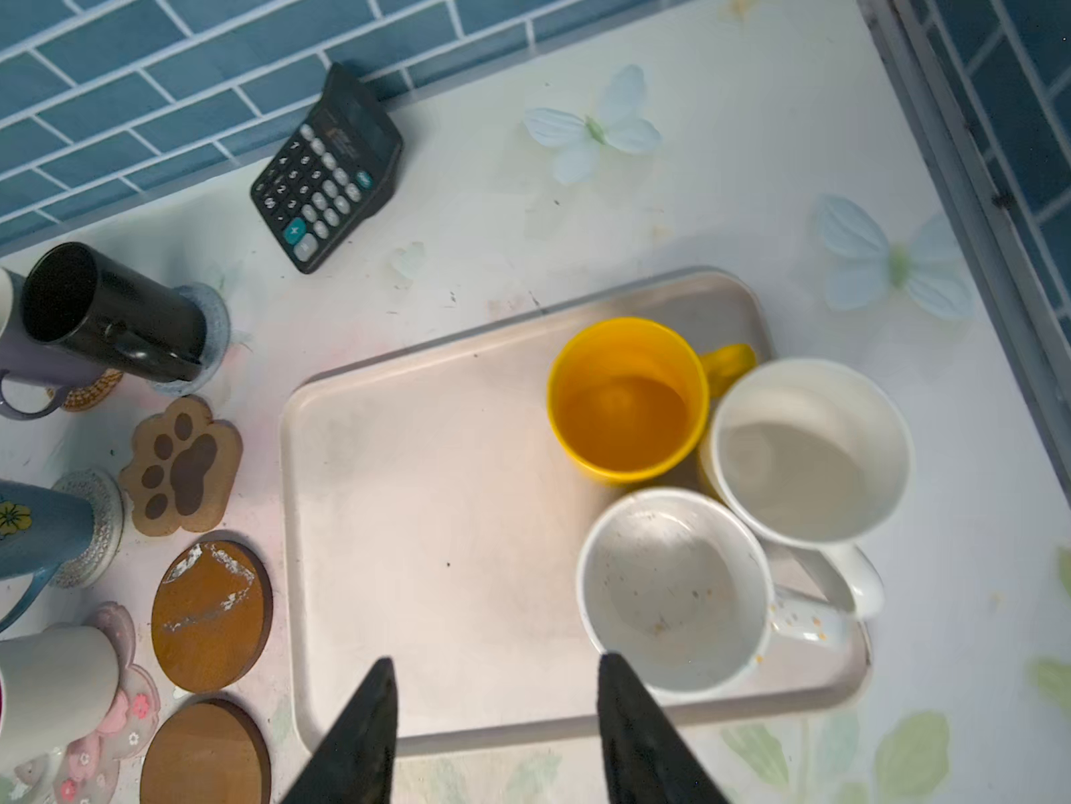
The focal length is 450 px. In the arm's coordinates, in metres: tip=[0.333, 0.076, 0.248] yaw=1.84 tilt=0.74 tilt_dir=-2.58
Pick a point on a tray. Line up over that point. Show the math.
Tray: pixel (430, 522)
Where the gripper would land: (574, 579)
Offset right in the image ≈ -0.107 m
Offset up in the image ≈ 0.038 m
Image right, in the arm's axes = (cos(yaw), sin(yaw)) = (cos(1.84), sin(1.84)) = (-0.266, 0.964)
Image up, in the arm's axes = (-sin(yaw), cos(yaw)) = (-0.964, -0.266)
Move = offset right × image right + offset up × image up = -0.107 × (-0.266, 0.964) + 0.038 × (-0.964, -0.266) = (-0.008, -0.113) m
New position = tip + move = (0.333, 0.076) + (-0.008, -0.113) = (0.325, -0.037) m
Length of the move = √((-0.008)² + (-0.113)²) = 0.113 m
Lined up before moving (within 0.02 m)? 0.113 ≥ 0.02, so no
